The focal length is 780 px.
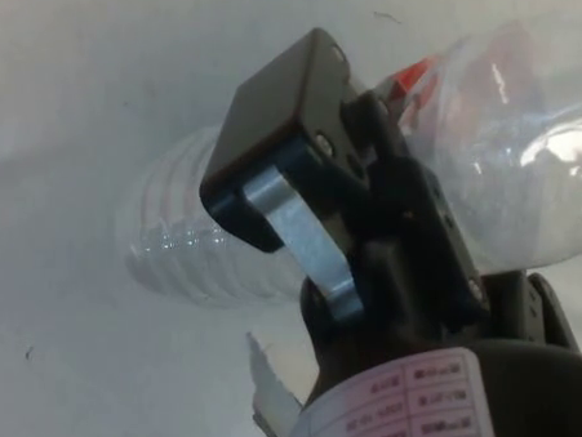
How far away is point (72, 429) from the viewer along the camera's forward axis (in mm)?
625

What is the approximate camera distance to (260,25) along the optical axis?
1.327ft

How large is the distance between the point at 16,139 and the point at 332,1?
7.32 inches

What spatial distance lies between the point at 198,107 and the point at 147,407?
11.22 inches

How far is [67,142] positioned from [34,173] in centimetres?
3.0

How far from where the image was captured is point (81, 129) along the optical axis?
0.43 m

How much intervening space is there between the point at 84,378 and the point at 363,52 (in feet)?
1.06

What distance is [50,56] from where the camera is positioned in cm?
40.3

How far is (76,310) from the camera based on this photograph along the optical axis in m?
0.53

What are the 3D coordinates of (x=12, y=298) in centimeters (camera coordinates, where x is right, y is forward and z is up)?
(-18.2, 51.7, -5.2)

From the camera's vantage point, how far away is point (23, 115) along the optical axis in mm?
425

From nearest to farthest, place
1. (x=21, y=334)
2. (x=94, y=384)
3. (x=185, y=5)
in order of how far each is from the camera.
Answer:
(x=185, y=5) → (x=21, y=334) → (x=94, y=384)

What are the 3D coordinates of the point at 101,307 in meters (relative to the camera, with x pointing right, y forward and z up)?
(-0.128, 0.533, -0.060)

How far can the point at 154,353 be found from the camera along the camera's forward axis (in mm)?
573

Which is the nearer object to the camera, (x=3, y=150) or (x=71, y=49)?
(x=71, y=49)

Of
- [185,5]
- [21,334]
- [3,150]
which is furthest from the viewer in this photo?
[21,334]

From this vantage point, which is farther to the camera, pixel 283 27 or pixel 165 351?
pixel 165 351

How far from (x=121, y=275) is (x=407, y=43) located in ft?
0.77

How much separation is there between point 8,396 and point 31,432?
0.164ft

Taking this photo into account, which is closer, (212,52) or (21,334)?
(212,52)

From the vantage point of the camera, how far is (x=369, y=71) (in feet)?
1.41

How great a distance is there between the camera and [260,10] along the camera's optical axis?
1.310 feet

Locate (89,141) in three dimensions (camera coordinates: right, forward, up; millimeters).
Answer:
(-112, 440, 43)
